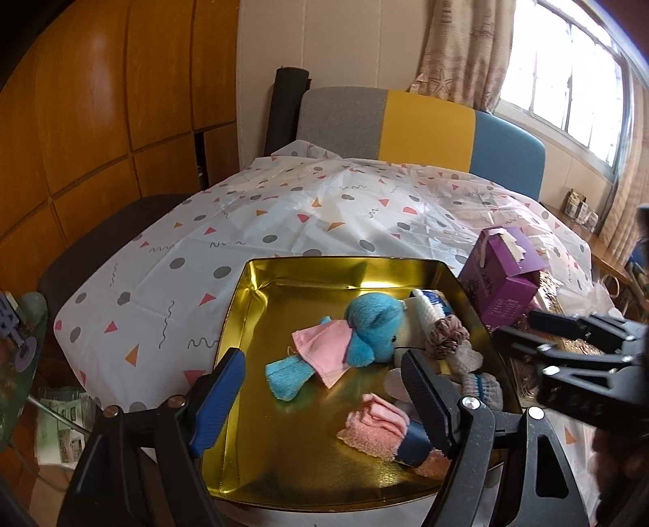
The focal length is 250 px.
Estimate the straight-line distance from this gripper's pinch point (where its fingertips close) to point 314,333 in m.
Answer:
0.123

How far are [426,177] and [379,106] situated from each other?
36.1 cm

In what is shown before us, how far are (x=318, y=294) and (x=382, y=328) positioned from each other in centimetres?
13.7

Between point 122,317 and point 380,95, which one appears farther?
point 380,95

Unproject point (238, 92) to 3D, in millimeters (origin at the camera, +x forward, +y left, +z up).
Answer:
(1091, 498, 1130)

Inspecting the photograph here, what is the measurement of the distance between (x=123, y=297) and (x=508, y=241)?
0.570m

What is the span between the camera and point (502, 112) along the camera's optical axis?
0.785 meters

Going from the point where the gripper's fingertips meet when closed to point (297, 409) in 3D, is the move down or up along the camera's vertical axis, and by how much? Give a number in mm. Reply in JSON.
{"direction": "down", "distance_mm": 87}

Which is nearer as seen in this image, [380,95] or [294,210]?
[294,210]

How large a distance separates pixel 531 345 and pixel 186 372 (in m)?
0.316

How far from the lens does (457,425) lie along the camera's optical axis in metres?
0.063

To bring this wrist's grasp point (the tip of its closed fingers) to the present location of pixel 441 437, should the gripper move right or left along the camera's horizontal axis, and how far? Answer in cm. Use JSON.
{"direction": "right", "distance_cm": 3.9}

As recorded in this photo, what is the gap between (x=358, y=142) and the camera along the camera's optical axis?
89.7cm

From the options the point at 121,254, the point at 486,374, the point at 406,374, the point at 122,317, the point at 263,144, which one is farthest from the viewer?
the point at 263,144

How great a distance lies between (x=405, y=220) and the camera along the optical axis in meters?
0.525

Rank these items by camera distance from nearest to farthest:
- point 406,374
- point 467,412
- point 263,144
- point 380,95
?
point 467,412 < point 406,374 < point 380,95 < point 263,144

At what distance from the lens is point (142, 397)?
20.2 centimetres

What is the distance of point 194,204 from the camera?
58.6cm

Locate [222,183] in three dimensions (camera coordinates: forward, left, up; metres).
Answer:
(0.739, 0.336, 0.336)

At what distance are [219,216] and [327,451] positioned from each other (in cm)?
50.4

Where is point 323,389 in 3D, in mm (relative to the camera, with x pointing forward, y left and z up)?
(236, -1, -108)

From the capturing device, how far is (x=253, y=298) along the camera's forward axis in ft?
1.072

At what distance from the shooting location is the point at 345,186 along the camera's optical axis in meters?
0.577

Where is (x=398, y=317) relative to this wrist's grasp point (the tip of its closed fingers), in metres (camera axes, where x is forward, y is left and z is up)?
(0.095, -0.072, 0.003)

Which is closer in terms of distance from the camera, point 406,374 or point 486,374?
point 406,374

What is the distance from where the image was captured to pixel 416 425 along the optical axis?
17.0cm

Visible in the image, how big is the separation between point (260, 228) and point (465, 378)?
424mm
